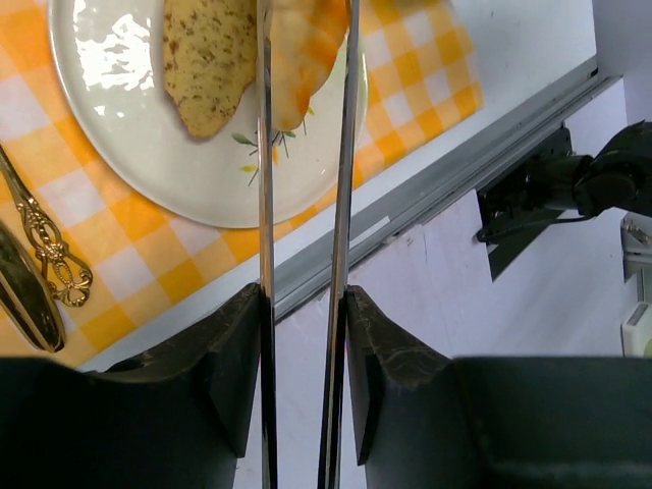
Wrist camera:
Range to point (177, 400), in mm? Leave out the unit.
64

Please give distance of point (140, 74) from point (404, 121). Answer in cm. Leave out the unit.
21.7

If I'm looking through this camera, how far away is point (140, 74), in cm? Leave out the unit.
23.2

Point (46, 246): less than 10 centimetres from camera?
no

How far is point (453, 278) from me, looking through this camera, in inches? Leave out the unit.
17.1

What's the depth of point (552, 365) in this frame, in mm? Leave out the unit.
34

